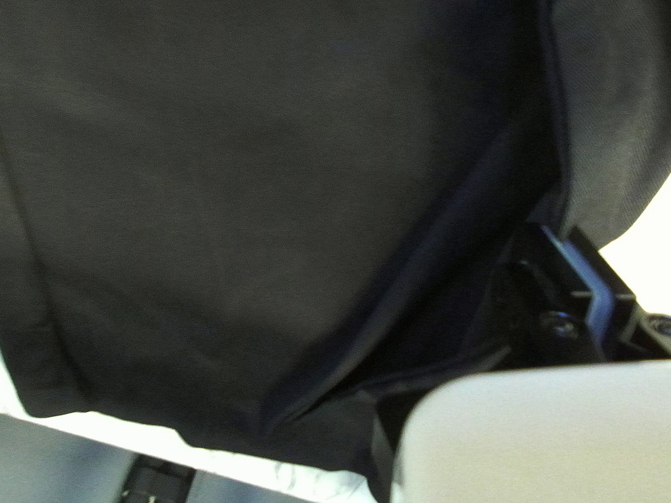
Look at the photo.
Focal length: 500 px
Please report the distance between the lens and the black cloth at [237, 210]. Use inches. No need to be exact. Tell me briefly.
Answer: Close to 9 in.
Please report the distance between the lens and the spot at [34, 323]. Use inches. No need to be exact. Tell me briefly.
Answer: Close to 12 in.
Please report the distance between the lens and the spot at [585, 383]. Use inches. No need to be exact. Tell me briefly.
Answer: Close to 3 in.
